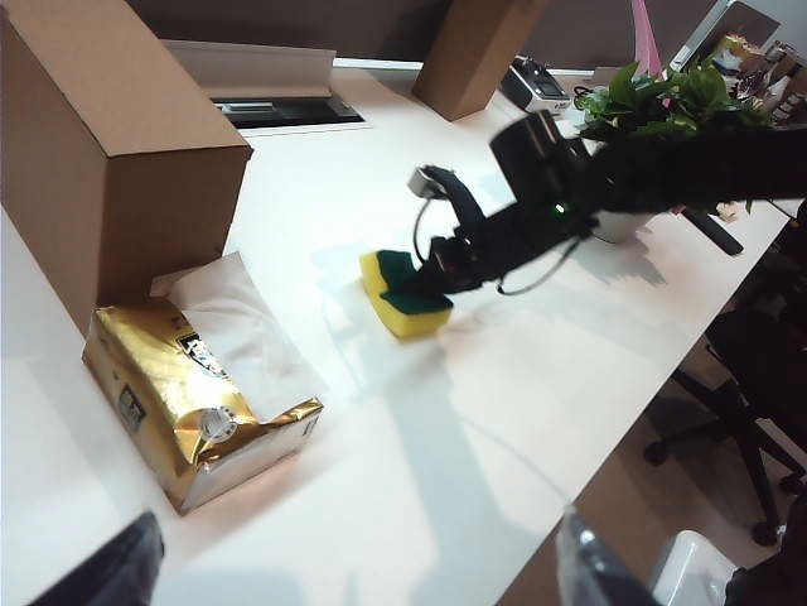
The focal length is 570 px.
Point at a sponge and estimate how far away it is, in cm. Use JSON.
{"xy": [410, 314], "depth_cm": 55.9}
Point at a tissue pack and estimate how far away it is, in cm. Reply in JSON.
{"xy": [197, 432], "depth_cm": 34.8}
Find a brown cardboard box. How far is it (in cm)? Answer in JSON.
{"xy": [124, 163], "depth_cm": 31.8}
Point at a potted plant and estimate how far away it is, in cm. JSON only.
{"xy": [687, 104], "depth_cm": 84.3}
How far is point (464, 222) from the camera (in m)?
0.561
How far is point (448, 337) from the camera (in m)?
0.607
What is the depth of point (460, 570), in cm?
42.5
